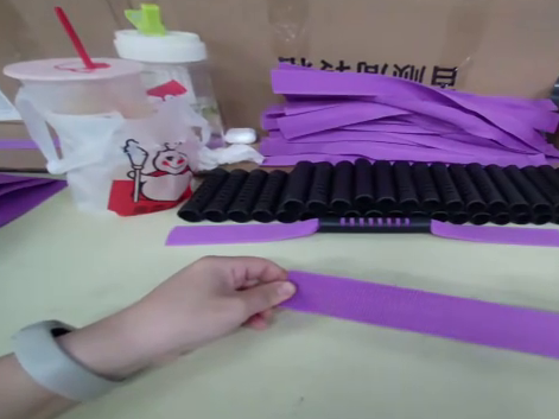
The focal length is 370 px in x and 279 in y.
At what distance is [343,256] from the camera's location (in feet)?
1.14

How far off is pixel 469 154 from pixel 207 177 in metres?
0.35

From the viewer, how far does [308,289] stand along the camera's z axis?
0.911ft

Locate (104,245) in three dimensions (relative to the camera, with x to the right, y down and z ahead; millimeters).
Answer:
(-151, 45, 404)

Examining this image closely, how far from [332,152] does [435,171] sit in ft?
0.51

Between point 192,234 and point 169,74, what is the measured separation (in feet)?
0.80

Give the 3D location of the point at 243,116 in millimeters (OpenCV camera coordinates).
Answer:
(-49, -190, 626)

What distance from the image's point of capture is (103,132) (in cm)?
37.0

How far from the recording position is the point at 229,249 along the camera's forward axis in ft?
1.26

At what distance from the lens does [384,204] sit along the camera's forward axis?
1.213 ft

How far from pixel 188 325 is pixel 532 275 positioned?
27.5 centimetres

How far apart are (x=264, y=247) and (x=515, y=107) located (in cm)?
42.1

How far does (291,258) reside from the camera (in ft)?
1.16

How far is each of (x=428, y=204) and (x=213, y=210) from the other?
0.22m

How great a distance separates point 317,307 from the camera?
27.5 cm

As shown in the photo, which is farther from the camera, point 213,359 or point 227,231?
point 227,231

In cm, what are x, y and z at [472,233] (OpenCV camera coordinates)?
(19.6, 3.3, 35.1)

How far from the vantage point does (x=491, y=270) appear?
300 mm

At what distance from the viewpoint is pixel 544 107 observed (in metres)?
0.47
